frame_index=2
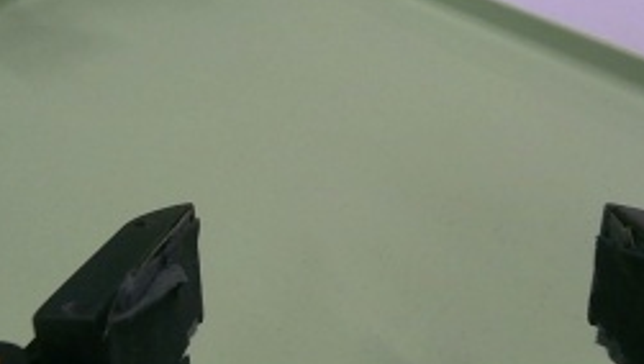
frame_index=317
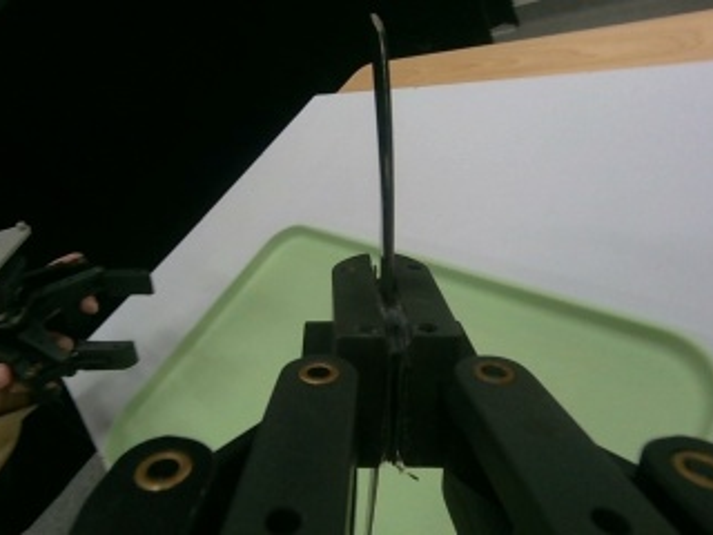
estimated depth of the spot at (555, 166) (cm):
36
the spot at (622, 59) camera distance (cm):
44
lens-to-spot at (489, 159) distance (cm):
41
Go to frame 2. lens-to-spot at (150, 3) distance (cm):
33
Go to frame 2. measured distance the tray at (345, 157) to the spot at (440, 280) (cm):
7
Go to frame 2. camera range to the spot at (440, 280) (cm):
18
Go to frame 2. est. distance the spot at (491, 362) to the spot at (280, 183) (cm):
10
